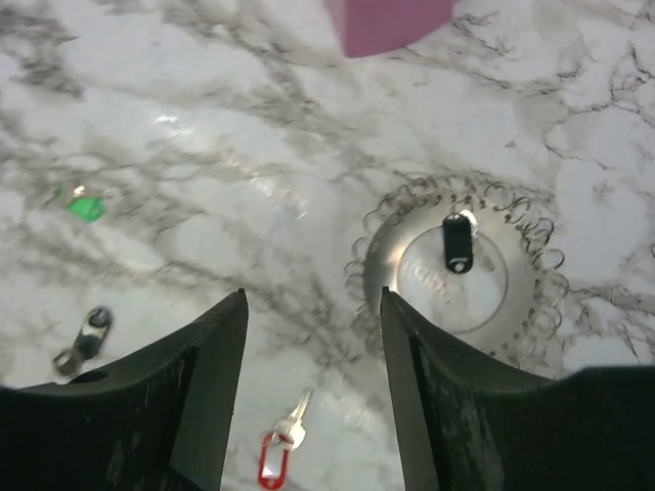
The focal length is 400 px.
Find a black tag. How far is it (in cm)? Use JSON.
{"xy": [457, 234], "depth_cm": 31.8}
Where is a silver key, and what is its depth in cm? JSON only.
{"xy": [290, 429], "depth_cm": 33.1}
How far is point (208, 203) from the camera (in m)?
0.341
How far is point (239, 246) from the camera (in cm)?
33.8
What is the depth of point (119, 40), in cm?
35.0
